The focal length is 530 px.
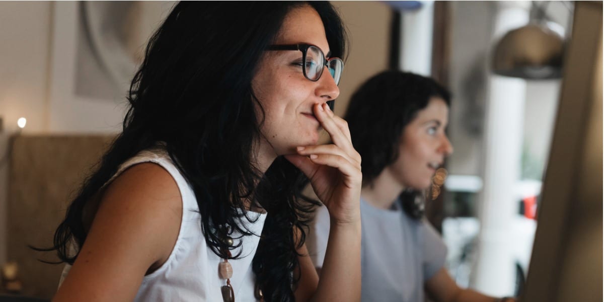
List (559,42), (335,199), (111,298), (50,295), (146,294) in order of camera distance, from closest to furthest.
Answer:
1. (111,298)
2. (146,294)
3. (335,199)
4. (50,295)
5. (559,42)

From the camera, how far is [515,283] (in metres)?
4.31

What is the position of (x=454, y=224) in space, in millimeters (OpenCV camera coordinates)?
(1208, 583, 4227)

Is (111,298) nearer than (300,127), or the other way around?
(111,298)

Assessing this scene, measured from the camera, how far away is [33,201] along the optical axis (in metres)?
2.09

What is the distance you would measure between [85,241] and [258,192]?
1.50ft

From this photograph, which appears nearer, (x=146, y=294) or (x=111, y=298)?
(x=111, y=298)

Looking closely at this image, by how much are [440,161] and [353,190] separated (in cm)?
98

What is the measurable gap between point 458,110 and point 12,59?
10.7 feet

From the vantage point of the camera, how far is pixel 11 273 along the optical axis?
2047 millimetres

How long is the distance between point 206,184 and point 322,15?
53cm

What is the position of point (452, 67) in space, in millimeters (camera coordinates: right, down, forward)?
(1179, -657, 4191)

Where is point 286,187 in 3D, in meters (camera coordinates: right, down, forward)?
(-0.04, 0.10, 1.39)

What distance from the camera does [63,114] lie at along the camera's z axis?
2.28 meters

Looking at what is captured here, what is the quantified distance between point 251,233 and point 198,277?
0.57ft

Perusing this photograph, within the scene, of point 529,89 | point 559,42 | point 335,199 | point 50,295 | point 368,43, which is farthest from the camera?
point 529,89

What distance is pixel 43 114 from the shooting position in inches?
86.7

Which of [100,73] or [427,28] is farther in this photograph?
[427,28]

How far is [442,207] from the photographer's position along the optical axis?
13.2 ft

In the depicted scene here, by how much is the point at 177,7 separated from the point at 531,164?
13.3ft

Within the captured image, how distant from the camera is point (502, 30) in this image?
4.44 meters

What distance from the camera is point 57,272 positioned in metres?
2.10

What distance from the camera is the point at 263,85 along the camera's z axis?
1.14 meters
